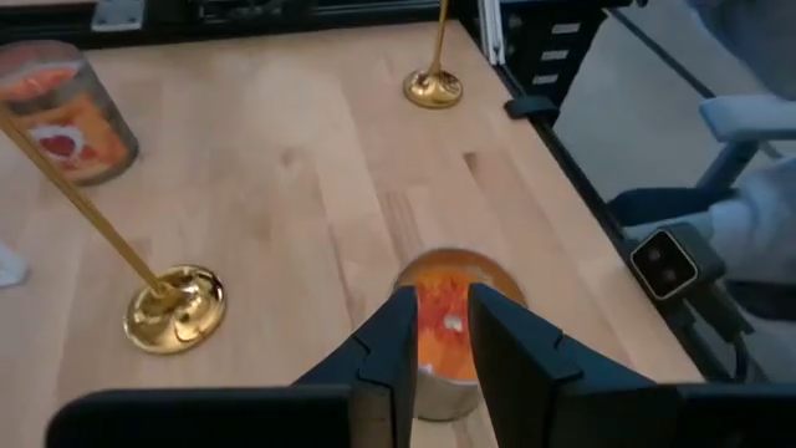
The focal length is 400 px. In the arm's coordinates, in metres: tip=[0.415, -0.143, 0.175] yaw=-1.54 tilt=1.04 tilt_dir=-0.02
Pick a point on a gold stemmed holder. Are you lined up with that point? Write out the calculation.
Gold stemmed holder: pixel (178, 305)
Spot straight below the gripper: (395, 439)
Error right in the picture ≈ -0.148 m
Error up in the picture ≈ 0.075 m
Picture right, in the arm's axes = (cos(yaw), sin(yaw)) = (cos(-1.54), sin(-1.54)) = (0.031, -1.000)
Picture up, in the arm's axes = (-sin(yaw), cos(yaw)) = (1.000, 0.031)
Move = error right × picture right + error up × picture up = -0.148 × (0.031, -1.000) + 0.075 × (1.000, 0.031) = (0.070, 0.150) m
Target = tip + move = (0.415, -0.143) + (0.070, 0.150) = (0.485, 0.007) m
Length of the move = √(0.070² + 0.150²) = 0.166 m
Lined up (within 0.02 m)? 0.166 ≥ 0.02, so no
